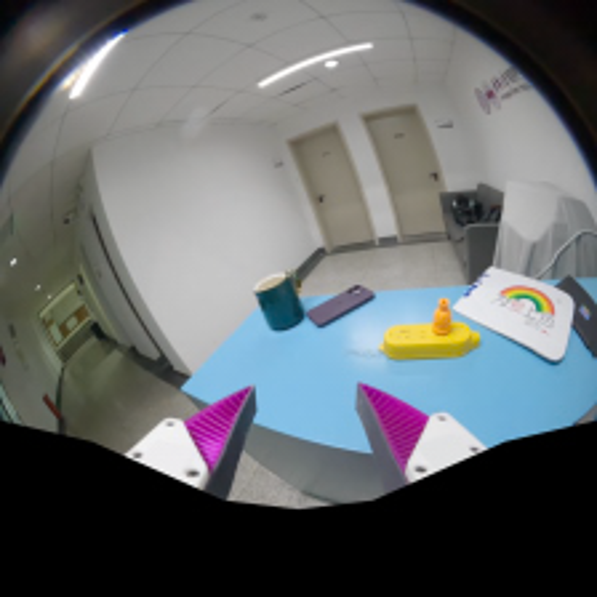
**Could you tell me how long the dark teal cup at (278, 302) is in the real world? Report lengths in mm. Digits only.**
134

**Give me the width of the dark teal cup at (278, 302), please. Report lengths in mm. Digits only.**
93

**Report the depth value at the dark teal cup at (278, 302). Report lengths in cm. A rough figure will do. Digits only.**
53

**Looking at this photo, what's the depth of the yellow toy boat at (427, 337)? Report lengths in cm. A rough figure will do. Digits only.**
33

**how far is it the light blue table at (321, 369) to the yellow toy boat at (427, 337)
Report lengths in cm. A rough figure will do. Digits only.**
19

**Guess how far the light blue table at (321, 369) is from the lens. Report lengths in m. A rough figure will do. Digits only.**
0.40

